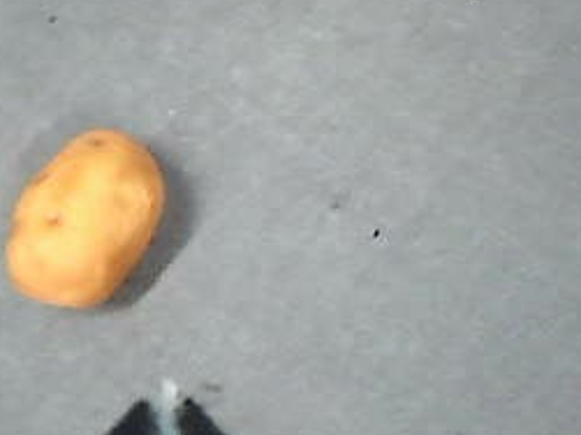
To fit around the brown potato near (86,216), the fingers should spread 6.4 cm.
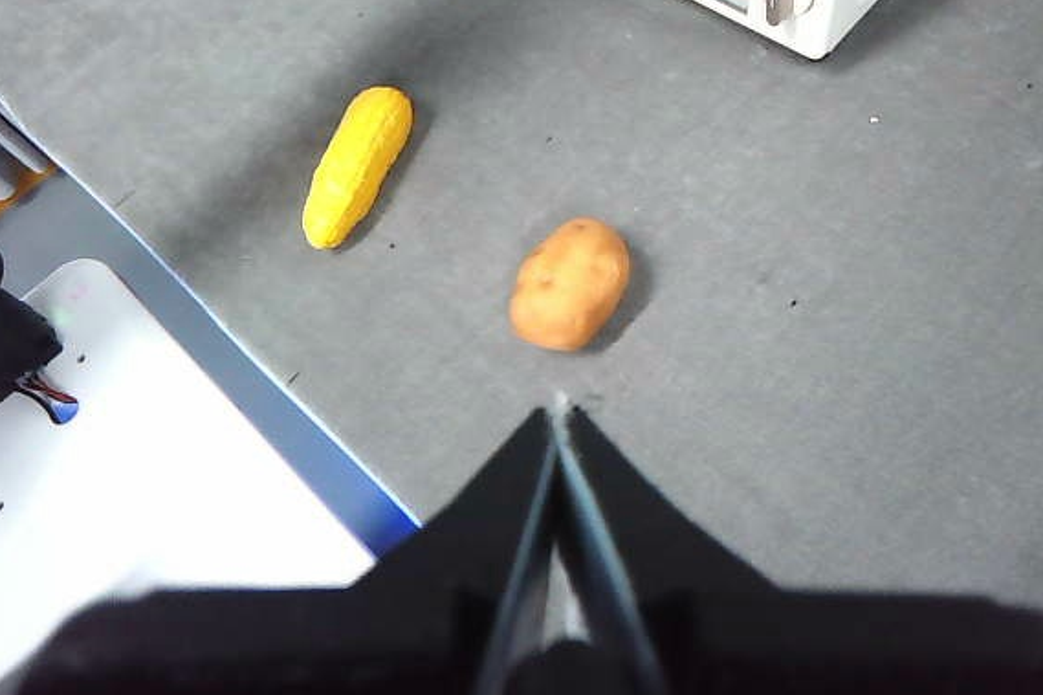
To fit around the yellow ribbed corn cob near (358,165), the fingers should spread 4.5 cm.
